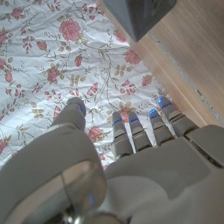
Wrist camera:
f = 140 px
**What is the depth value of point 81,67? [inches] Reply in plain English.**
Point 81,67 sits about 22.7 inches away.

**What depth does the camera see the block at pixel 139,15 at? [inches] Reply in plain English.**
I'd say 4.3 inches.

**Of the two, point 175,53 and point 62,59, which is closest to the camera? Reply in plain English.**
Point 175,53, by the look of it.

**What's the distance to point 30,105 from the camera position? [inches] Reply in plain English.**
Around 25.0 inches.

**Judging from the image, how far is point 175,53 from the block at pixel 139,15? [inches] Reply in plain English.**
It comes to 4.7 inches.

